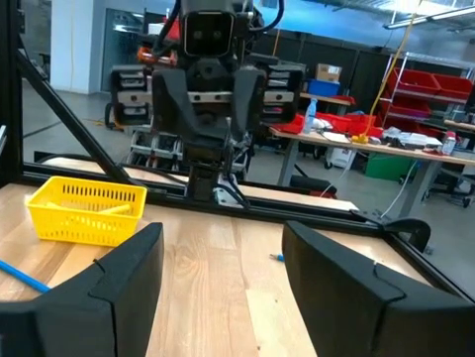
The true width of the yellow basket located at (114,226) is 14.8 cm.
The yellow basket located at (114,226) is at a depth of 43.7 cm.
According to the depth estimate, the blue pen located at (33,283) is 35.1 cm from the camera.
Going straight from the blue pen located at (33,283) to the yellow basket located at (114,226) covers 12.2 cm.
